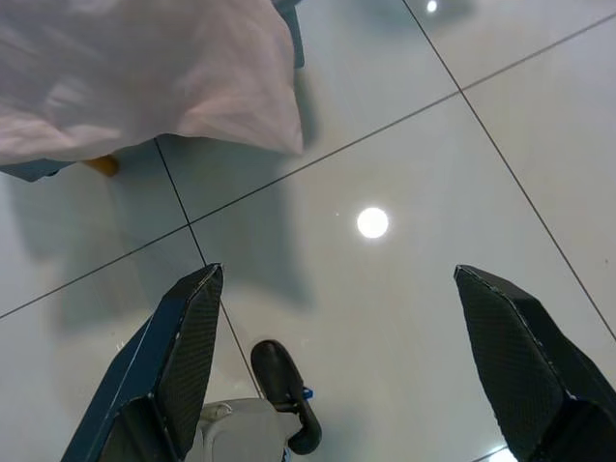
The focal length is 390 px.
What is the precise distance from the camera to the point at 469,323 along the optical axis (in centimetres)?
10.9

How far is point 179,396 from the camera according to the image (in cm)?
7.7

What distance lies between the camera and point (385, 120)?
0.765m

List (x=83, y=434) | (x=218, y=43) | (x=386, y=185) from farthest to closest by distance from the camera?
(x=386, y=185)
(x=218, y=43)
(x=83, y=434)

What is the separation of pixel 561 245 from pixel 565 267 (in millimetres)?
40

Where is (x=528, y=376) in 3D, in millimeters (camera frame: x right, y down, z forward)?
(44, 29, 77)

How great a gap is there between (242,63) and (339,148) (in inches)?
17.81

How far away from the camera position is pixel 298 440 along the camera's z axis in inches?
25.81

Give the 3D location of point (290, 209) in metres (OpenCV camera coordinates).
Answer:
(-0.034, -0.042, 0.760)

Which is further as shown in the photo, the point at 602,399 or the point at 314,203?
the point at 314,203

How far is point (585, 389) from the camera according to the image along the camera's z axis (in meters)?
0.067

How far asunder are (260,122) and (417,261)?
46.4 centimetres

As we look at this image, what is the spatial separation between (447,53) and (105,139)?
2.305 feet

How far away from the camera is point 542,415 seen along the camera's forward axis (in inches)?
2.88

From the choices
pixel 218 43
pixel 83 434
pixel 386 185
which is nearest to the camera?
pixel 83 434

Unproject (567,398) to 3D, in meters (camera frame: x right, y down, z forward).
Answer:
(0.044, 0.029, 0.067)

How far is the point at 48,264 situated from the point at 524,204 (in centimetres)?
95.9

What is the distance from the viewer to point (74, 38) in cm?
28.0

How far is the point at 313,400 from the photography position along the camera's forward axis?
2.236 feet

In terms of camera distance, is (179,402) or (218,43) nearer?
(179,402)

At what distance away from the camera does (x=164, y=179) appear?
2.678 ft

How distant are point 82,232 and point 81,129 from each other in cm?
56.0

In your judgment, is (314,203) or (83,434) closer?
(83,434)
